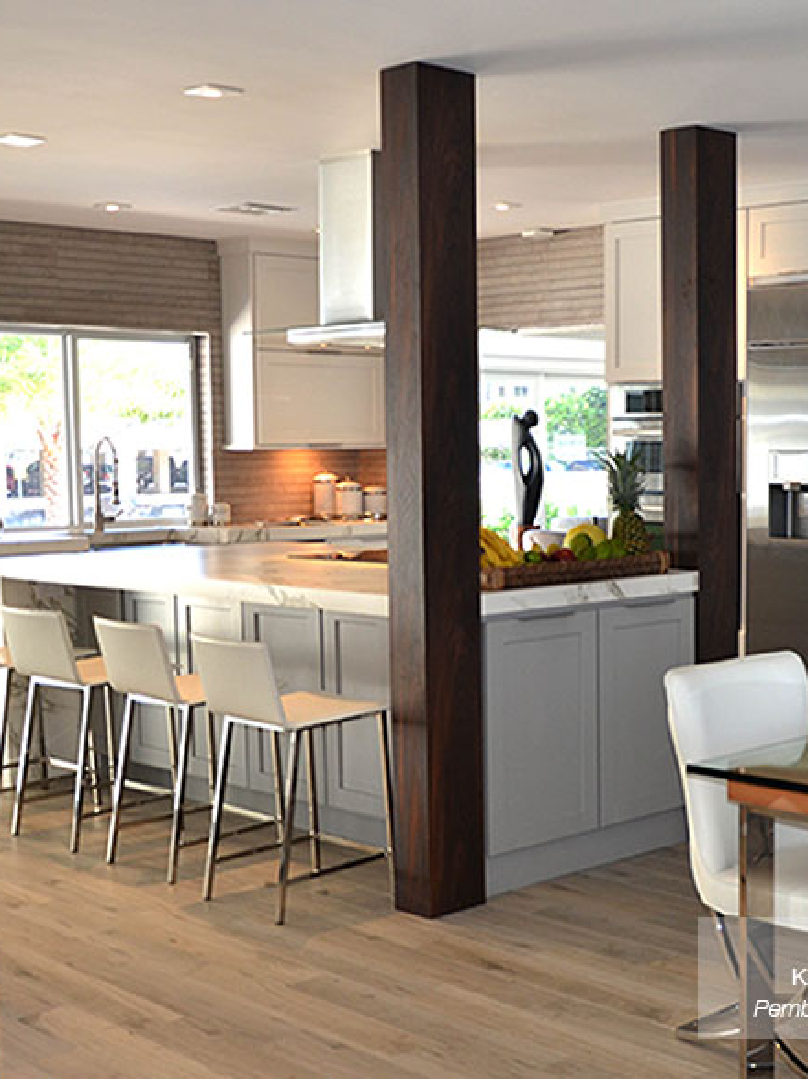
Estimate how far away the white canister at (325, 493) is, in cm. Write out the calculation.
Endpoints: (326, 472), (322, 519)
Physical size: about 30.0 cm
Size in pixels = sqrt((326 - 322)^2 + (519 - 472)^2) = 47 px
Focal length: about 1480 px
Distance from the camera = focal length * physical size / size in pixels = 1480 * 30.0 / 47 = 944.7 cm
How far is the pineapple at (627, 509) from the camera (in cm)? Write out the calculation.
Endpoints: (620, 452), (632, 554)
Physical size: about 37.2 cm
Size in pixels = sqrt((632 - 620)^2 + (554 - 452)^2) = 103 px
Distance from the camera = focal length * physical size / size in pixels = 1480 * 37.2 / 103 = 534.5 cm
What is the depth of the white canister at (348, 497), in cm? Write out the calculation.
Endpoints: (348, 479), (348, 519)
Physical size: about 25.5 cm
Size in pixels = 519 - 479 = 40 px
Distance from the camera = focal length * physical size / size in pixels = 1480 * 25.5 / 40 = 943.5 cm
